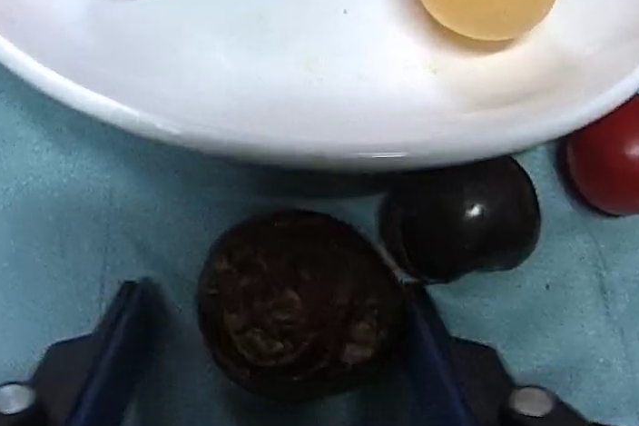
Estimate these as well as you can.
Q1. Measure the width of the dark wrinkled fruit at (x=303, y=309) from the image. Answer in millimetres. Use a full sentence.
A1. The dark wrinkled fruit at (x=303, y=309) measures 40 mm across.

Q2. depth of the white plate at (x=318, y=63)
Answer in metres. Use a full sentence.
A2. The white plate at (x=318, y=63) lies at roughly 0.134 m from the camera.

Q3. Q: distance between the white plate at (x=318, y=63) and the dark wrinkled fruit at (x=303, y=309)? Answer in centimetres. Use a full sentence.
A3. The actual distance between the white plate at (x=318, y=63) and the dark wrinkled fruit at (x=303, y=309) is close to 6.0 cm.

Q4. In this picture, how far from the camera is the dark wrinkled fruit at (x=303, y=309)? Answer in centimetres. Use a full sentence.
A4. The z-distance from the camera to the dark wrinkled fruit at (x=303, y=309) is 10.2 cm.

